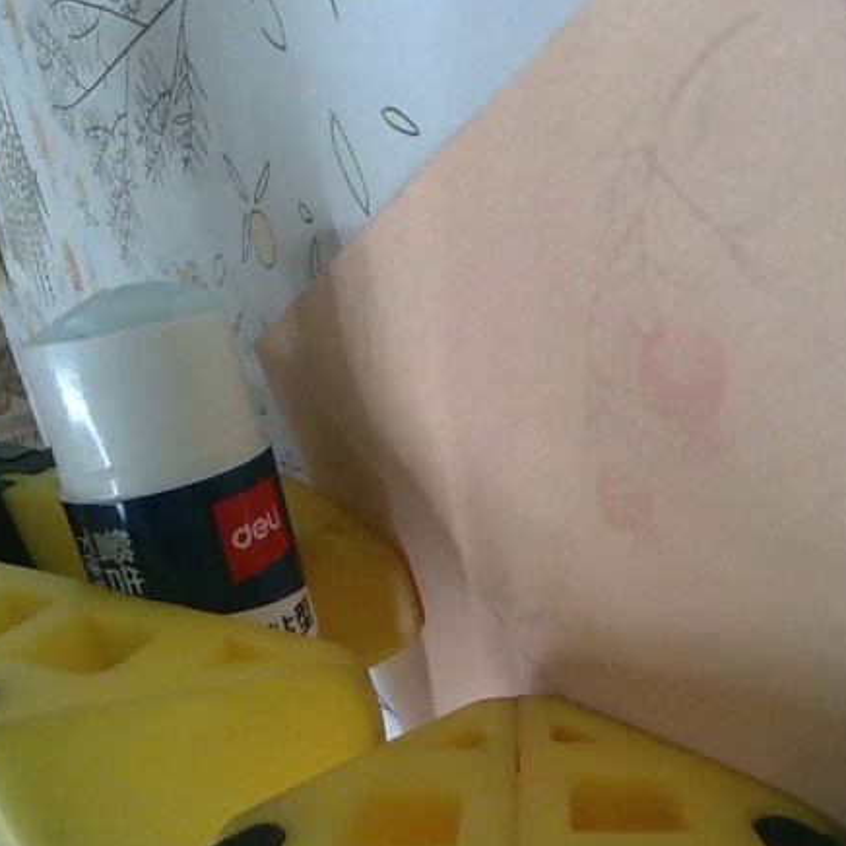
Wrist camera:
What's the physical length of the glue stick, in cm? Roughly is fine. Return JSON.
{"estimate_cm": 4}

Tell me: the envelope or the glue stick, which is nearer the camera? Return JSON.
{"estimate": "envelope"}

